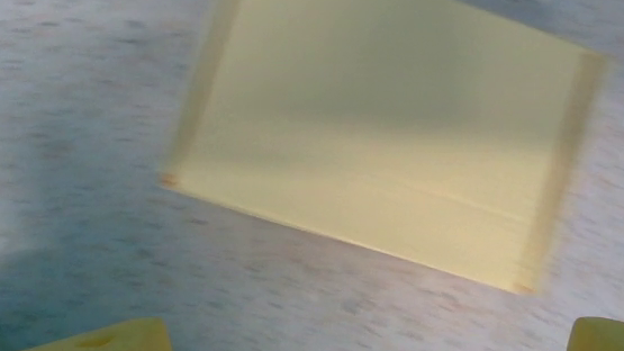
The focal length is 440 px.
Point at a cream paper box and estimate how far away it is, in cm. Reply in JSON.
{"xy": [376, 113], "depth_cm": 16.8}
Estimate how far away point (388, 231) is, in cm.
16.8
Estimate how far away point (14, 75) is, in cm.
19.8
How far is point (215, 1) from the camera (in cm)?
20.4
